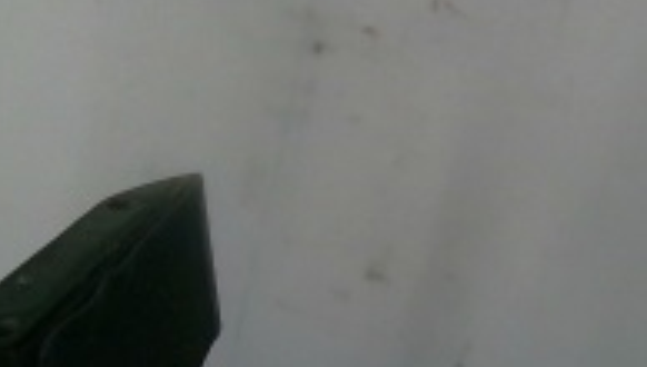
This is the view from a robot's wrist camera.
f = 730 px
The camera sees point [518, 61] at a depth of 21.6 centimetres.
The distance from the camera to point [301, 128] is 23.8 centimetres.
Point [568, 118] is at a depth of 21.6 centimetres.
The z-distance from the camera to point [578, 215] is 22.2 centimetres.
Measured from the camera, point [578, 108] is 21.5 centimetres away.
In this image, the depth of point [501, 161] is roughly 22.5 centimetres.
From where the picture was taken, point [441, 168] is about 23.0 centimetres away.
